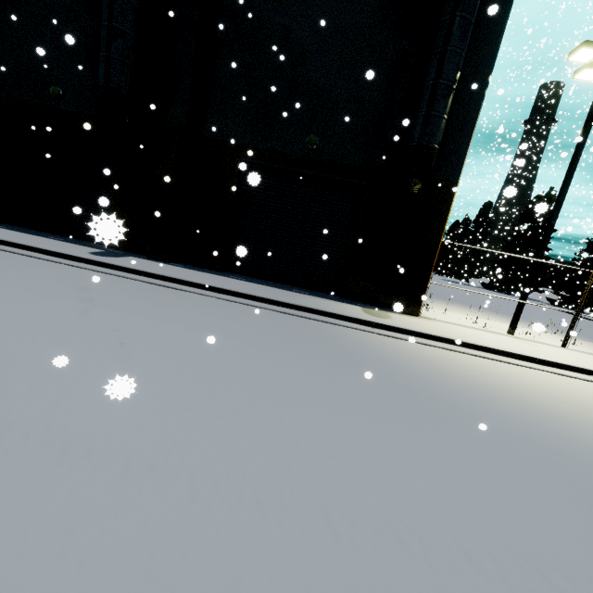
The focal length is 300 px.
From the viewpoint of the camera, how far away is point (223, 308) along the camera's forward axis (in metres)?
8.35

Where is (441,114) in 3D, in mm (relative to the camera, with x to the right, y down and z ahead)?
(4226, -5306, 8641)

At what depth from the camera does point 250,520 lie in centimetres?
254

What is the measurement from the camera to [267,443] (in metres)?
3.48

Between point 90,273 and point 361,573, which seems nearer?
point 361,573

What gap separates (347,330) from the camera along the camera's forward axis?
8.67 meters

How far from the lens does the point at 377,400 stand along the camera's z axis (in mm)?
4980

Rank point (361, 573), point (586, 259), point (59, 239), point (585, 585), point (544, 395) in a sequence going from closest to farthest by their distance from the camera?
point (361, 573) < point (585, 585) < point (544, 395) < point (59, 239) < point (586, 259)

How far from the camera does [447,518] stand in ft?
9.73

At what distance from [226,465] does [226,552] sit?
0.84 m

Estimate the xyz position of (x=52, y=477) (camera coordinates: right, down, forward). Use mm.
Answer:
(-2096, 1555, 2545)

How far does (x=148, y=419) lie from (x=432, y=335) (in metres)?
8.19

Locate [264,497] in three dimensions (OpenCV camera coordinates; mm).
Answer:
(-300, 1883, 2783)

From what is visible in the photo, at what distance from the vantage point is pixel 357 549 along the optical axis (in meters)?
2.47

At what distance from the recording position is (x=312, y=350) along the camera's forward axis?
659cm

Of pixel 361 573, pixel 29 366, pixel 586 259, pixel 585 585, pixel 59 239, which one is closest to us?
pixel 361 573

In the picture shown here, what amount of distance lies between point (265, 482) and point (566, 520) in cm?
334

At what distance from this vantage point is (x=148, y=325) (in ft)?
20.1

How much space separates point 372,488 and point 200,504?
1.75 metres

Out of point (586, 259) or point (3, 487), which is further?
point (586, 259)

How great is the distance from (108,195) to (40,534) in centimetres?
1330

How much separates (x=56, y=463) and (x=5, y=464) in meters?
0.38

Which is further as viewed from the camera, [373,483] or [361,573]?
[373,483]
